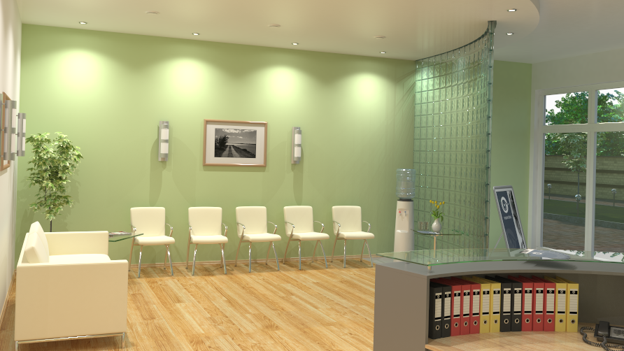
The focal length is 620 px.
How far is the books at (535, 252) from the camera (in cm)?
386.7
